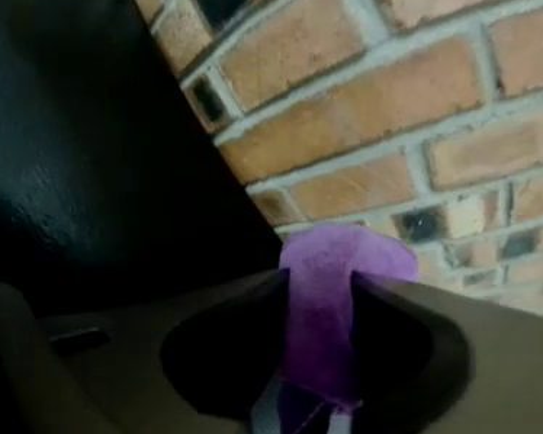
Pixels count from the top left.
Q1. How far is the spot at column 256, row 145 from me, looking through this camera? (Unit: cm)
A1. It's about 18.8 cm away.

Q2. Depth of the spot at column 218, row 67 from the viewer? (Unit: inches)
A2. The spot at column 218, row 67 sits about 5.8 in away.

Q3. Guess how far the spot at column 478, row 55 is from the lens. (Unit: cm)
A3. I'd say 6.7 cm.

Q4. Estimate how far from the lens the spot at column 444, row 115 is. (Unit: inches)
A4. Around 4.0 in.

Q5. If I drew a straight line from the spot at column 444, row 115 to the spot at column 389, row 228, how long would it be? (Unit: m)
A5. ~0.116 m

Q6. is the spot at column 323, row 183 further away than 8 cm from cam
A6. Yes.

